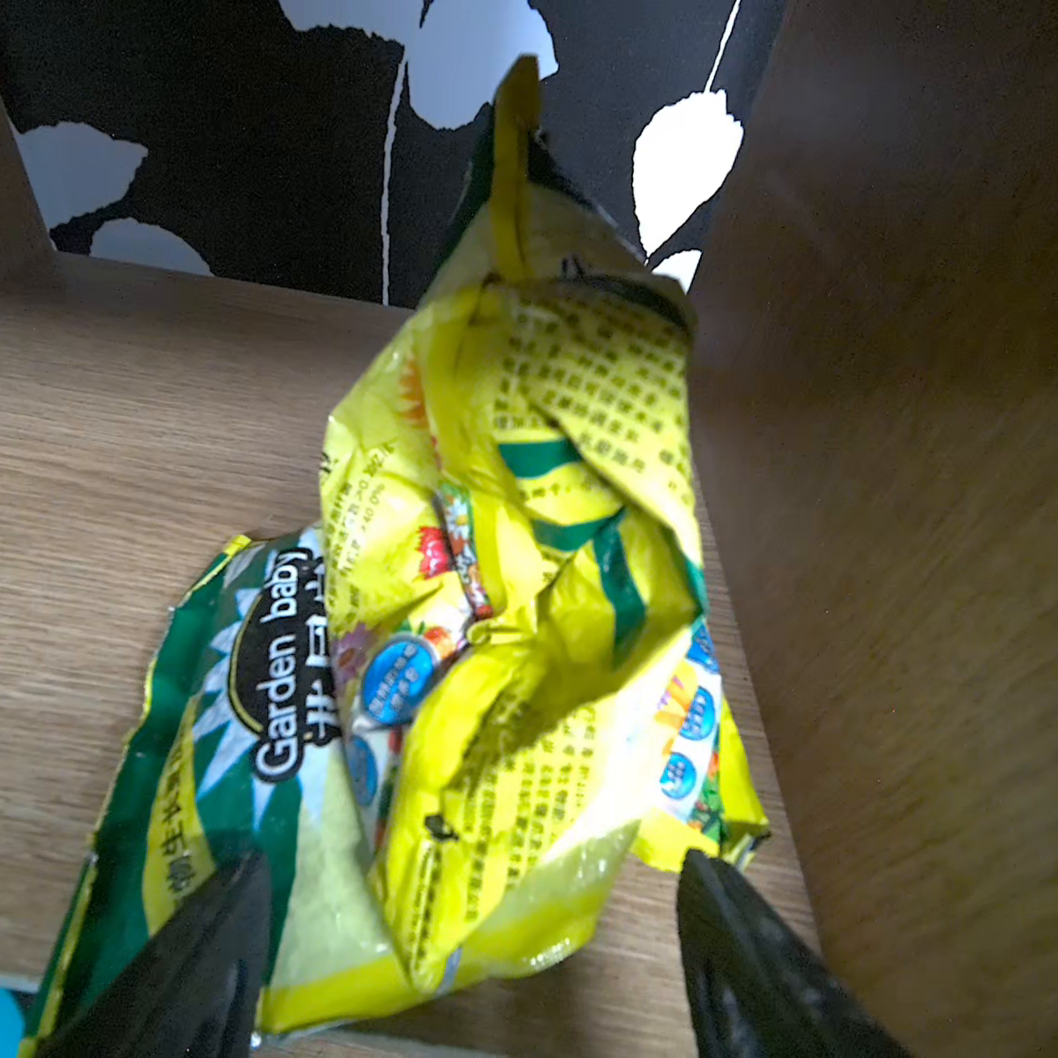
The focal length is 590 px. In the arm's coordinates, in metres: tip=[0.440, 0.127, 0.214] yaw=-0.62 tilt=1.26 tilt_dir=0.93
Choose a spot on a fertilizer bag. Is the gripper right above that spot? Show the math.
Fertilizer bag: at (499, 596)
Where the gripper would land: (470, 882)
Error right in the image ≈ 0.002 m
Error up in the image ≈ 0.023 m
Image right, in the arm's axes = (cos(yaw), sin(yaw)) = (cos(-0.62), sin(-0.62)) = (0.814, -0.581)
Image up, in the arm's axes = (-sin(yaw), cos(yaw)) = (0.581, 0.814)
Move = error right * image right + error up * image up = 0.002 * (0.814, -0.581) + 0.023 * (0.581, 0.814) = (0.015, 0.018) m
Target = tip + move = (0.440, 0.127) + (0.015, 0.018) = (0.455, 0.145) m
Length of the move = sqrt(0.015^2 + 0.018^2) = 0.023 m
Lined up (within 0.02 m)? 0.023 >= 0.02, so no
